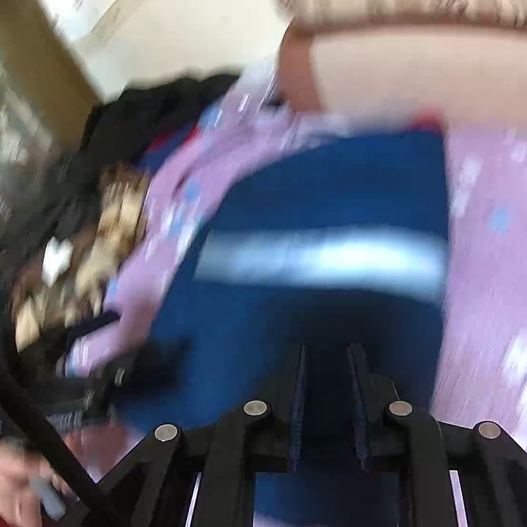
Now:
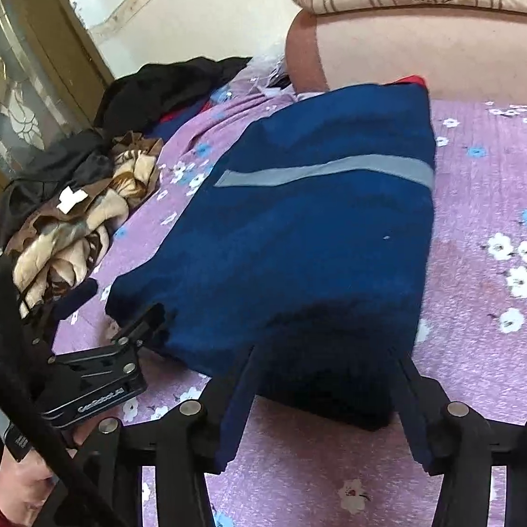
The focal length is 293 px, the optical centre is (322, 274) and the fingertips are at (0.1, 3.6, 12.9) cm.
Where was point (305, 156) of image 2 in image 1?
[301, 218]
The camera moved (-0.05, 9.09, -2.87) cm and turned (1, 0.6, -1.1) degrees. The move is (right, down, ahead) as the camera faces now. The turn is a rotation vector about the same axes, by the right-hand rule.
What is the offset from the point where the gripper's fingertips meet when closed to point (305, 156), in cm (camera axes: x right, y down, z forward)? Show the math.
Same point in image 1: (301, 218)
Lens distortion: too large to triangulate
Depth ≈ 28.1 cm
Right of the camera ≈ -1.7 cm
Down from the camera ≈ -12.1 cm
From the fingertips = (right, down, depth) − fingertips = (-1.7, -12.1, 28.1) − (0.1, 3.6, 12.9) = (-1.8, -15.7, 15.2) cm
Between the fingers? no
